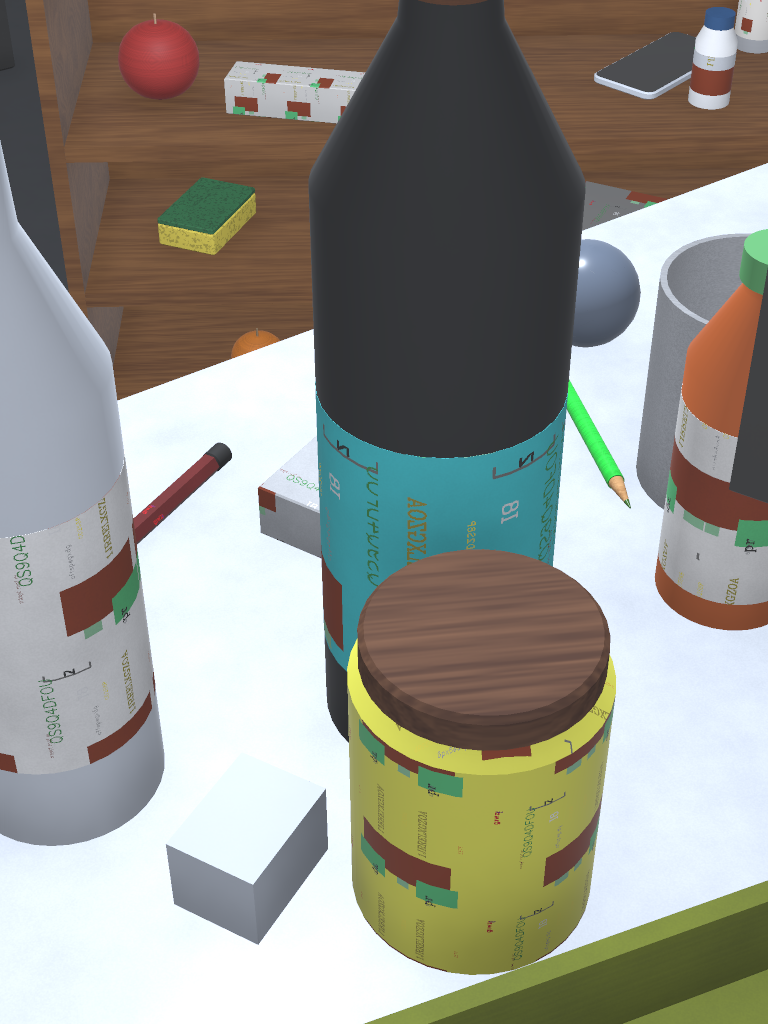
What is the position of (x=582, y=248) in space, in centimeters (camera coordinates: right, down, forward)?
(10.3, -13.7, 81.5)

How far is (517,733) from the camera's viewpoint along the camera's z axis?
0.465 meters

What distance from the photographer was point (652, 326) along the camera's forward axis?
86.1cm

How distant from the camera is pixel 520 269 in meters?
0.475

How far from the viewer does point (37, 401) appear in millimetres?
470

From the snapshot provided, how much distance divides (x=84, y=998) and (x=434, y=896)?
0.418ft

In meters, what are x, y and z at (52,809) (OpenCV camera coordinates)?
(-0.121, 0.108, 0.572)

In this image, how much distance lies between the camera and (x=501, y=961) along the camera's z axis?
53.1cm

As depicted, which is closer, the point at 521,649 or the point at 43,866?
the point at 521,649

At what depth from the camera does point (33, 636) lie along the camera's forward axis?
51.8 centimetres

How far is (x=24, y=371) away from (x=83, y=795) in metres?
0.179

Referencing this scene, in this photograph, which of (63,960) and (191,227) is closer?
(63,960)

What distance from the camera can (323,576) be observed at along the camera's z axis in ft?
1.946

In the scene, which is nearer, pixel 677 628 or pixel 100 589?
pixel 100 589

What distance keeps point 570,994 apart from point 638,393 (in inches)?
15.22

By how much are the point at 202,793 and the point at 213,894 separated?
0.064 m

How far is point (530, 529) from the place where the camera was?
0.550 metres

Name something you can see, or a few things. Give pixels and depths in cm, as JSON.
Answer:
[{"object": "jar", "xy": [477, 758], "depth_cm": 47.1}, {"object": "block", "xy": [248, 847], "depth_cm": 54.2}]
